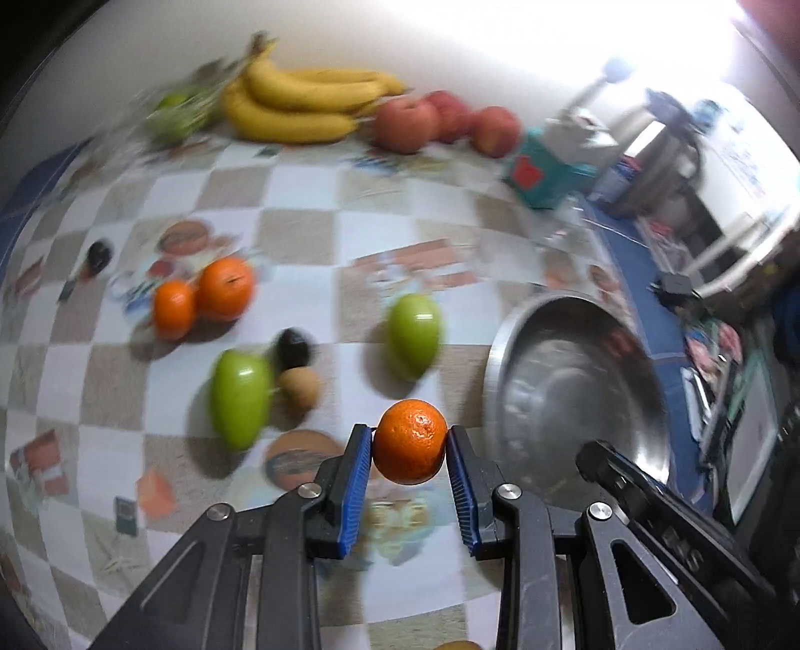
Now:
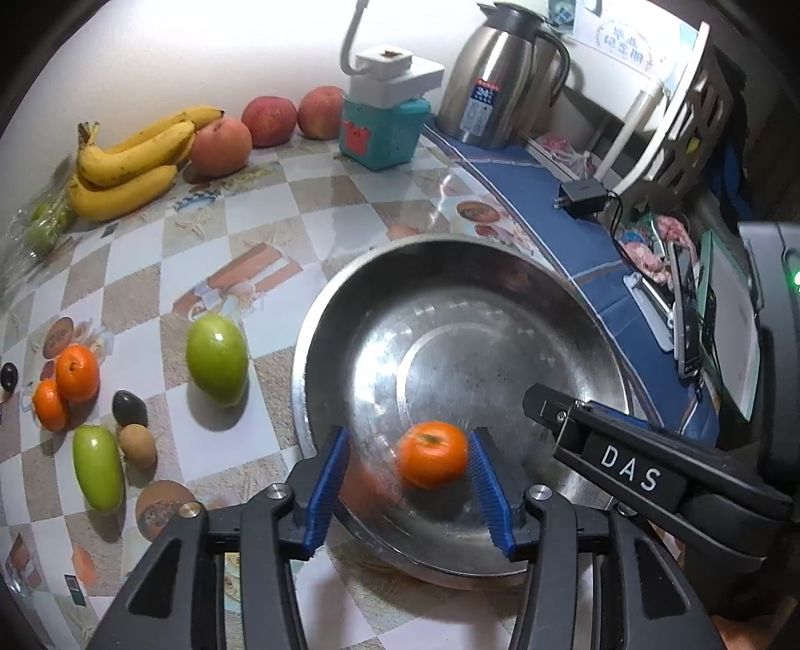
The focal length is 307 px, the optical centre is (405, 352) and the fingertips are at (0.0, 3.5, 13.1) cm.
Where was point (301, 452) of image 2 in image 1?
[489, 439]
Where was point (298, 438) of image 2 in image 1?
[486, 428]
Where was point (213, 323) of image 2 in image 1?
[422, 301]
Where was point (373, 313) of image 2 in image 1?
[531, 341]
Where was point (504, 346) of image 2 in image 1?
[600, 397]
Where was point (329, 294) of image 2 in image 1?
[520, 318]
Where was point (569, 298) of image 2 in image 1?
[651, 377]
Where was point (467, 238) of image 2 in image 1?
[599, 303]
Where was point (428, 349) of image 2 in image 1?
[558, 383]
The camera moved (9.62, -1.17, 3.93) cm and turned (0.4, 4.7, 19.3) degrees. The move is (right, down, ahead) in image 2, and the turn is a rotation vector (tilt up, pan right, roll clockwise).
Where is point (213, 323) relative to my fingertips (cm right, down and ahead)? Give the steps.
In image 1: (422, 301)
Lens distortion: too large to triangulate
Depth by eye ≈ 14.8 cm
Right of the camera ≈ -10.7 cm
Down from the camera ≈ -1.6 cm
Offset = (right, down, depth) - fingertips = (-10.7, -1.6, 14.8) - (0.0, 3.5, 13.1) = (-10.7, -5.1, 1.7) cm
Between the fingers? no
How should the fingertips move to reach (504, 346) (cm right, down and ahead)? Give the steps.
In image 1: (600, 397)
Lens distortion: too large to triangulate
Depth by eye ≈ 22.4 cm
Right of the camera ≈ 7.5 cm
Down from the camera ≈ -0.4 cm
Offset = (right, down, depth) - fingertips = (7.5, -0.4, 22.4) - (0.0, 3.5, 13.1) = (7.5, -3.9, 9.3) cm
Between the fingers? no
